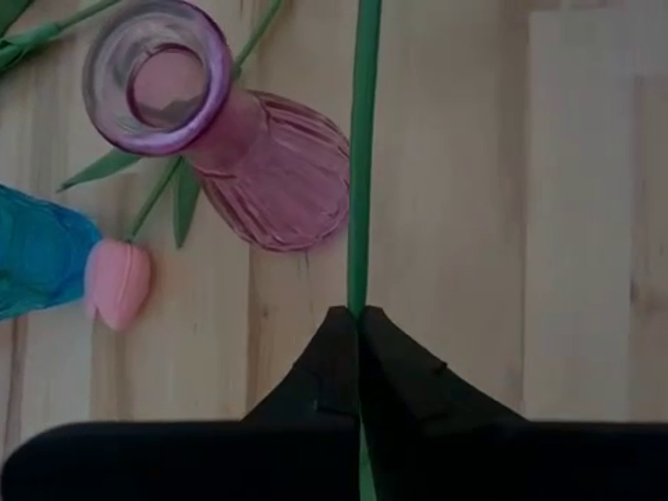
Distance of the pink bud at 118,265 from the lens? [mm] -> 233
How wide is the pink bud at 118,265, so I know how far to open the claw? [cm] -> 3.2
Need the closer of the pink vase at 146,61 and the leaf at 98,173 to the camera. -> pink vase
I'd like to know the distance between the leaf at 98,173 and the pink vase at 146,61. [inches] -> 6.5
